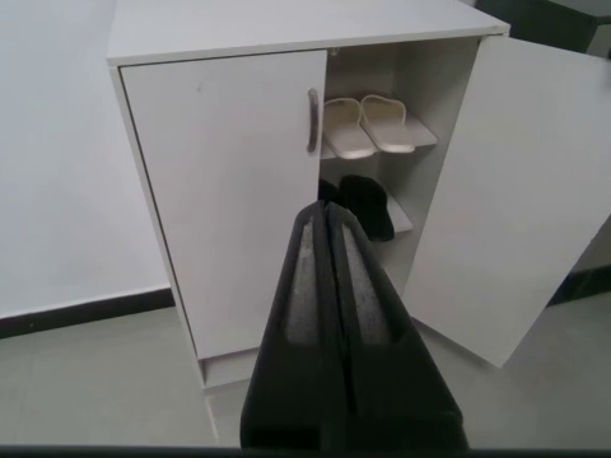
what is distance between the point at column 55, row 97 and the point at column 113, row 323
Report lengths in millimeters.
About 603 millimeters.
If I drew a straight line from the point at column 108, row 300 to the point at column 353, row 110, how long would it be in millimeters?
About 764 millimeters.
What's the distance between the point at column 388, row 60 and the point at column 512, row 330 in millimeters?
About 575 millimeters.
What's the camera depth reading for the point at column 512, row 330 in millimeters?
About 791 millimeters.
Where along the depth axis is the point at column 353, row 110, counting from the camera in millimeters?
About 744 millimeters.
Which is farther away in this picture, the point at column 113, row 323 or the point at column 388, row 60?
The point at column 113, row 323.
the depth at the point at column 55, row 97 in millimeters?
About 698 millimeters.
